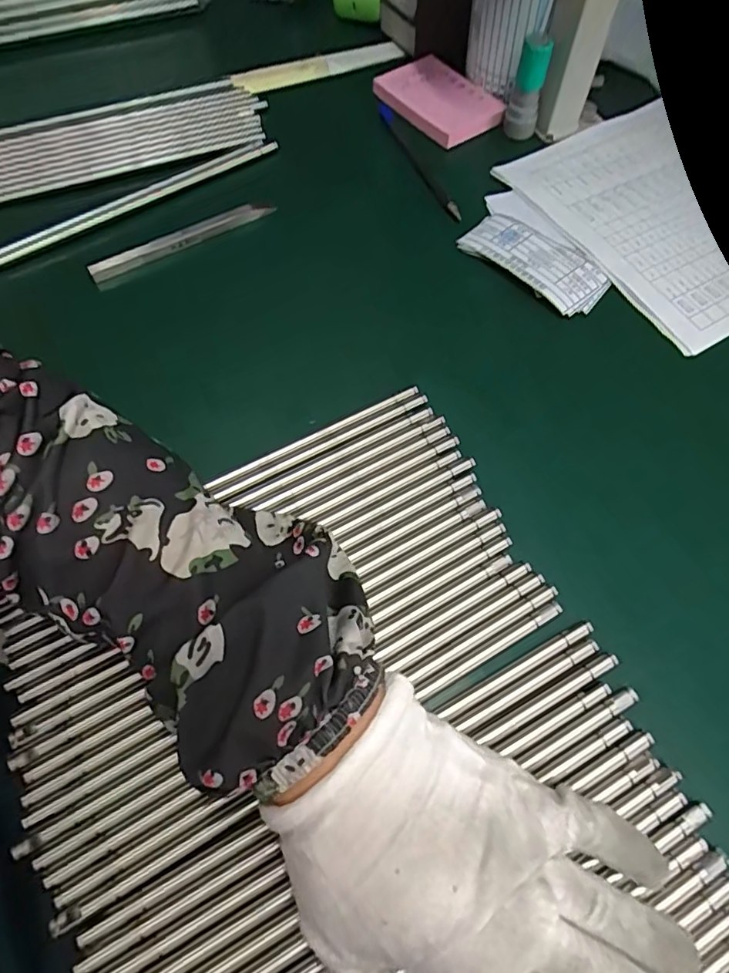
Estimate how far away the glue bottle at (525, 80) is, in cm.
43.1
